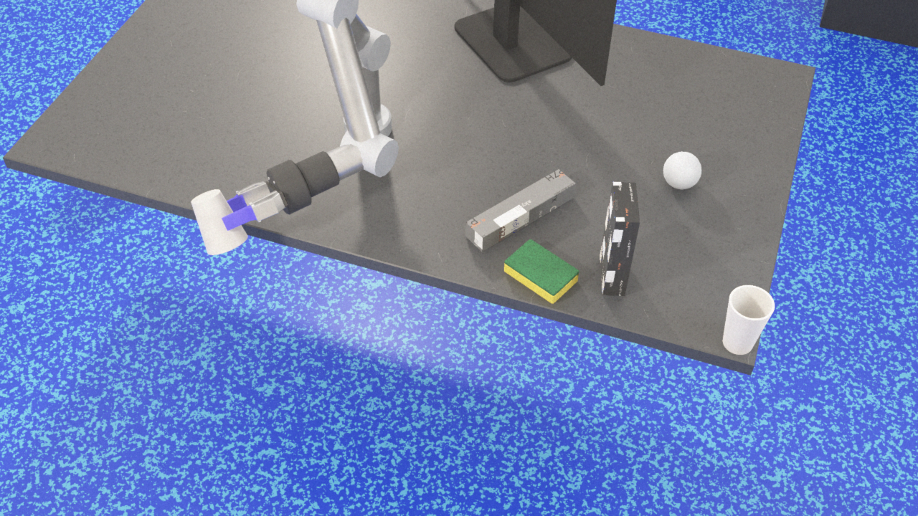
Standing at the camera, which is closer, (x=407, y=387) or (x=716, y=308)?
(x=716, y=308)

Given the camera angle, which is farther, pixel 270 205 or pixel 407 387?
pixel 407 387

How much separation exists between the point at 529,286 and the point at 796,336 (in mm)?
1151

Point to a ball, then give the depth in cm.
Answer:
(682, 170), 187.4 cm

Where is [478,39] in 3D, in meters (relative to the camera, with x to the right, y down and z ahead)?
(0.039, -0.444, 2.181)

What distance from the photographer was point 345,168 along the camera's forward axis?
1.761 metres

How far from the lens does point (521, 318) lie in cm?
267.7

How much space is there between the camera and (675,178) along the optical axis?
1.882 m

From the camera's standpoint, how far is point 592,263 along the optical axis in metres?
1.806

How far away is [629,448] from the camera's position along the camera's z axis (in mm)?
2438

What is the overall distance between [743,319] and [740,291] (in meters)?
0.057

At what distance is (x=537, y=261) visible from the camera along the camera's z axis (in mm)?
1773

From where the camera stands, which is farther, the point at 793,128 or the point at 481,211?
the point at 793,128

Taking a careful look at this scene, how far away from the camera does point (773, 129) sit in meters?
2.030

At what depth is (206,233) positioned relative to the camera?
5.582 ft

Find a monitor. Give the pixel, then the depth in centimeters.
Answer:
(532, 45), 217.1 centimeters

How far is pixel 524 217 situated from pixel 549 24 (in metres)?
0.418

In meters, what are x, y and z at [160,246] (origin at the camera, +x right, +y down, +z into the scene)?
(-0.785, -0.029, 2.819)

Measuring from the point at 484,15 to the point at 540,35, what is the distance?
0.430 feet
